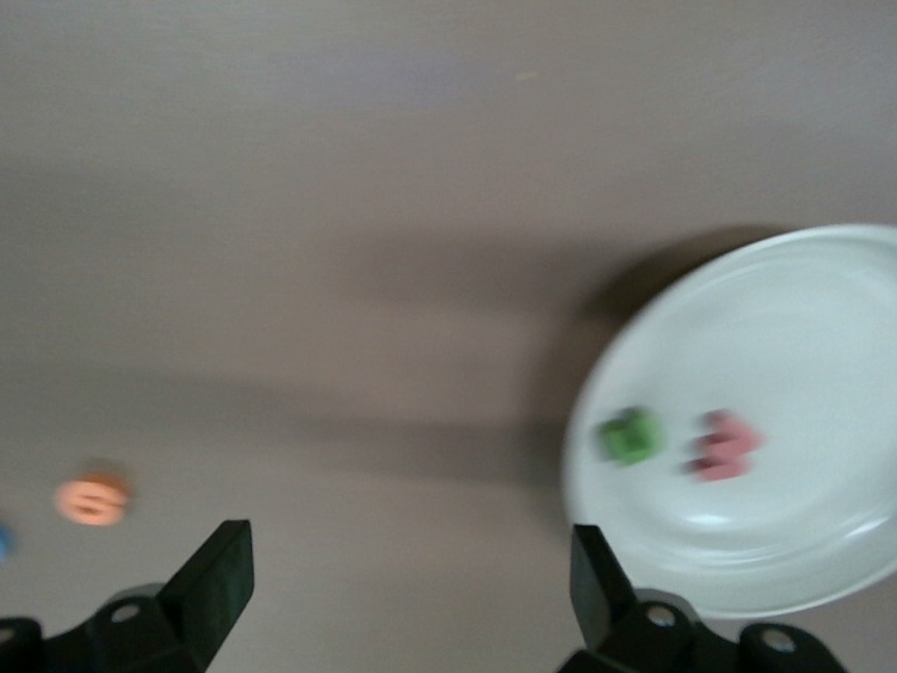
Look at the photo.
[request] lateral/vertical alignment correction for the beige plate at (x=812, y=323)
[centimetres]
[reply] 17.4 right and 5.7 up
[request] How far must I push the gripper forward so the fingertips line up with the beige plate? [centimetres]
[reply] 8.4
